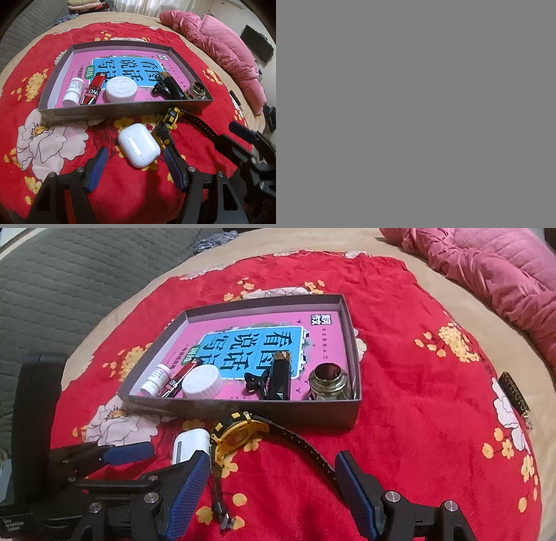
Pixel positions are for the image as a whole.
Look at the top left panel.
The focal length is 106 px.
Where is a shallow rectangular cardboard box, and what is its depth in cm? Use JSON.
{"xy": [121, 110], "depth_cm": 13.8}
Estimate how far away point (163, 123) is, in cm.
13.5
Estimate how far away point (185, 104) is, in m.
0.16
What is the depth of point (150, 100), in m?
0.13
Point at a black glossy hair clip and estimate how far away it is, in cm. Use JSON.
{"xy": [161, 89], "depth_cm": 17.3}
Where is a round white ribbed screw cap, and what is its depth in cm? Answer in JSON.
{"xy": [121, 90], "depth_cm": 14.9}
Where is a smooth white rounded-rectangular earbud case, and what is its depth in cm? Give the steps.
Location: (139, 148)
Opposite edges: (127, 126), (151, 163)
Span in pixels = sqrt((151 - 127)**2 + (163 - 126)**2) = 44 px
Actual span ~ 5.6 cm
Distance = focal length * actual span / span in pixels = 106 * 5.6 / 44 = 13.5 cm
